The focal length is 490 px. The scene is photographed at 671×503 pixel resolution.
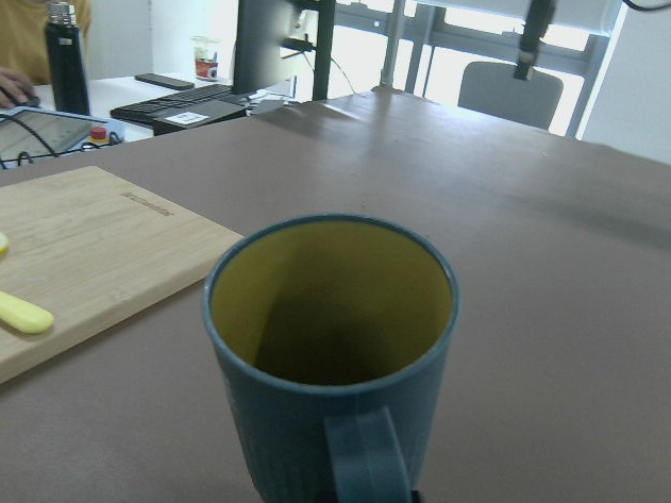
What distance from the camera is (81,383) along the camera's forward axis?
0.288 metres

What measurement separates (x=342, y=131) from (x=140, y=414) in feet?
2.111

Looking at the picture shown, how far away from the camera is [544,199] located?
0.700 m

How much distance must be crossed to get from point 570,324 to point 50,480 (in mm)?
389

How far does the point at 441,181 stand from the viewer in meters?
0.702

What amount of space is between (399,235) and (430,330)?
1.22 inches

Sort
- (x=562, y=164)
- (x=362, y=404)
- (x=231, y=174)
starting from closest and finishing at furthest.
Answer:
(x=362, y=404) < (x=231, y=174) < (x=562, y=164)

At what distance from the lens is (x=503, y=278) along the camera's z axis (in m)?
0.478

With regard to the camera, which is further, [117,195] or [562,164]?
[562,164]

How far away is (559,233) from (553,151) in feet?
1.356

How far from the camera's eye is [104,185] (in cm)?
49.9

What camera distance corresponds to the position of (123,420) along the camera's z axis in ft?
0.896

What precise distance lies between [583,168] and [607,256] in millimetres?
383

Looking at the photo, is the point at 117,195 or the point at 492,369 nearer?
the point at 492,369

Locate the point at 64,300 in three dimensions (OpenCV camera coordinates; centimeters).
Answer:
(-18.1, 3.3, 32.9)

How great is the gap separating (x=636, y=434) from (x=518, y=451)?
93mm

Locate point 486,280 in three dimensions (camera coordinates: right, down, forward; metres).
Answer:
(0.143, 0.027, 0.468)

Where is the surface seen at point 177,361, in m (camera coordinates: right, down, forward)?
(-0.101, 0.070, 0.316)

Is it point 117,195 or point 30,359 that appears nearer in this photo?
point 30,359

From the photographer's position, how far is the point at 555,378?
358 mm

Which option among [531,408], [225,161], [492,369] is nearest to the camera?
[531,408]

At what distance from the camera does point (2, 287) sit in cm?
33.2

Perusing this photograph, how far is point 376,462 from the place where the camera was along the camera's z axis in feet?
0.357
